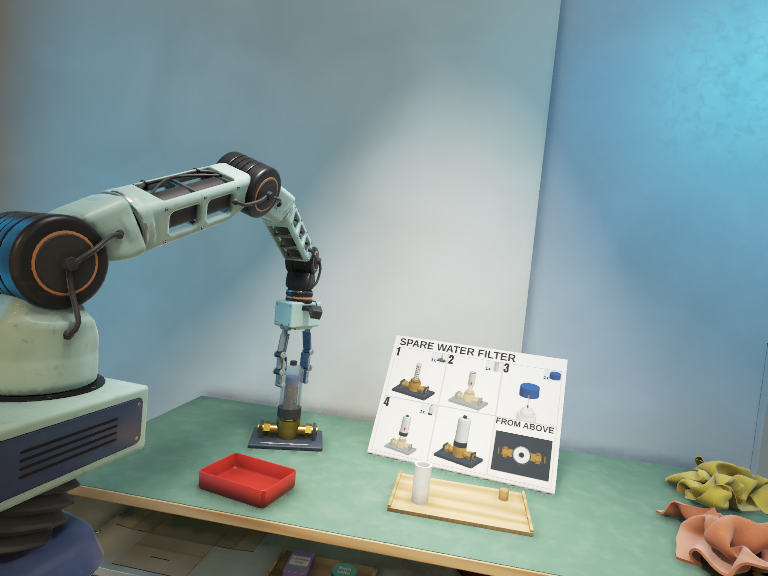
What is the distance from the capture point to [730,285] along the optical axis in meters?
1.31

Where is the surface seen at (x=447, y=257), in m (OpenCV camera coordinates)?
(0.175, -0.084, 1.409)

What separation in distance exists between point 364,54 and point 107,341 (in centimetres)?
116.1

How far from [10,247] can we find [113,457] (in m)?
0.26

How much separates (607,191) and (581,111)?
0.730 feet

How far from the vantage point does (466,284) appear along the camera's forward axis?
1403mm

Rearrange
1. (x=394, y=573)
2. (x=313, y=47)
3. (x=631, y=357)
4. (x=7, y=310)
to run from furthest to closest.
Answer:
1. (x=313, y=47)
2. (x=631, y=357)
3. (x=394, y=573)
4. (x=7, y=310)

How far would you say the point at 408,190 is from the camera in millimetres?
1420

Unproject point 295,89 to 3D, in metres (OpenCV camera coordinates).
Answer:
(-0.253, -0.567, 1.463)

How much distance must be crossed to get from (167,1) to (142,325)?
0.97m

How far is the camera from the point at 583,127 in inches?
53.35

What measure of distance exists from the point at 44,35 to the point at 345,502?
1.67 meters

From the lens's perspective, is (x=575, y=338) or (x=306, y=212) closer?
(x=575, y=338)

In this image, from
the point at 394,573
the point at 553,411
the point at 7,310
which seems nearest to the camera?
the point at 7,310

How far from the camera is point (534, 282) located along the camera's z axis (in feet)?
4.57

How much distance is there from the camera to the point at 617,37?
1.33m

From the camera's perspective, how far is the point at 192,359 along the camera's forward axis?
5.086 ft

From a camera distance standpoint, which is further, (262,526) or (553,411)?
(553,411)

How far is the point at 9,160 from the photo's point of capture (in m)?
1.63

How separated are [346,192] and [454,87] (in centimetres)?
40.8

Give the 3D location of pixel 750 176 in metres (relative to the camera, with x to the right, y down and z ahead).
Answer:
(0.925, -0.281, 1.293)

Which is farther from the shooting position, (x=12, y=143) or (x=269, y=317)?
(x=12, y=143)

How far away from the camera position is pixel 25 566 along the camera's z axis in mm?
482
